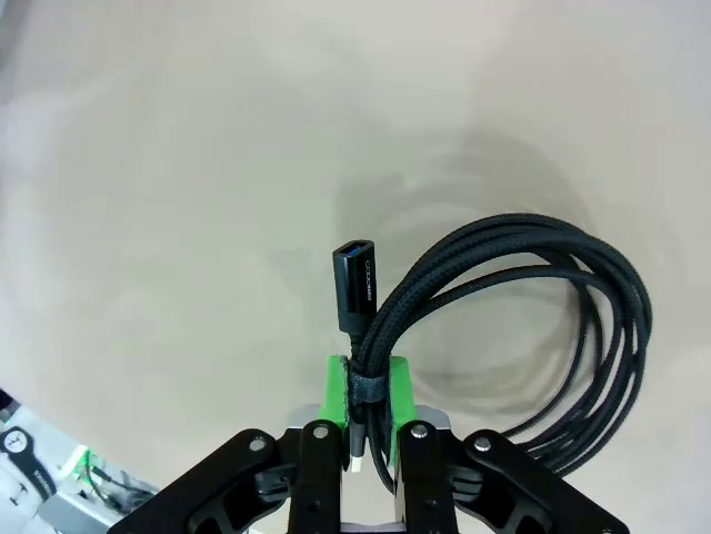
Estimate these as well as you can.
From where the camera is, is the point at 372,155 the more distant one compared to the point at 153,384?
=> No.
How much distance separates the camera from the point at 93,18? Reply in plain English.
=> Approximately 14.3 centimetres.
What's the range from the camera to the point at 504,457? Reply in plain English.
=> 9.1 centimetres, roughly.
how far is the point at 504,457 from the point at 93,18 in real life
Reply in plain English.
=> Around 25.3 centimetres, point to point.
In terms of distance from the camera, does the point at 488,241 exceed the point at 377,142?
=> No.
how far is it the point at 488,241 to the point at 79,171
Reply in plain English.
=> Approximately 20.8 centimetres.
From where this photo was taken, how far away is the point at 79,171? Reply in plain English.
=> The depth is 18.0 centimetres.
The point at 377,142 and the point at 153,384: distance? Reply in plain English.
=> Just about 20.6 centimetres.
